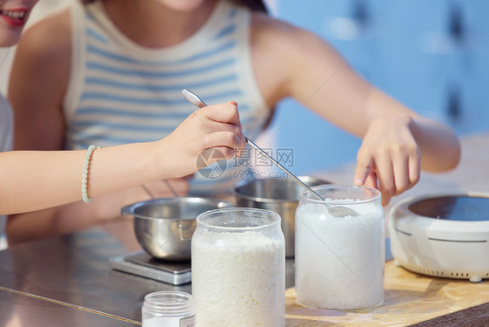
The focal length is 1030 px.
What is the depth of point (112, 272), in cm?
127.6
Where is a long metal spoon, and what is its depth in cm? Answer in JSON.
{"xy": [331, 209], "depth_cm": 113.2}
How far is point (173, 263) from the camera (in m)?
1.261
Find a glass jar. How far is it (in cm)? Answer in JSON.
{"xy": [339, 248], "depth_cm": 112.8}
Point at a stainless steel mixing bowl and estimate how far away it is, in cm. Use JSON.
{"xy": [169, 224], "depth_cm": 122.3}
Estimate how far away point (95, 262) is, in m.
1.323
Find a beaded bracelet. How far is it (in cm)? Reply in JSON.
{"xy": [86, 173], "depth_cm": 117.1}
